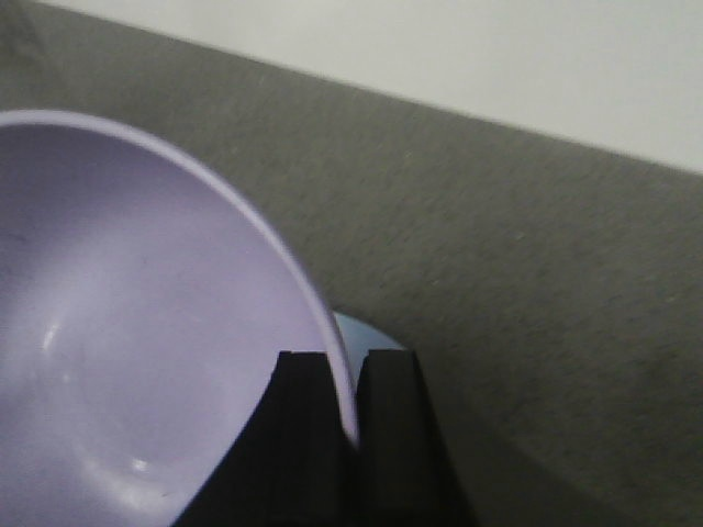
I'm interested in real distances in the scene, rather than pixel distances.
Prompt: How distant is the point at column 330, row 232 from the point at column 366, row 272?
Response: 0.054 m

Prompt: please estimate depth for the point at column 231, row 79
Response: 0.631 m

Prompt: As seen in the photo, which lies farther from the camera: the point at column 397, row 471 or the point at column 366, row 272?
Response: The point at column 366, row 272

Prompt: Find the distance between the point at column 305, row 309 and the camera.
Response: 0.137 m

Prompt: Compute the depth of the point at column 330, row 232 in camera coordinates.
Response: 0.454 m

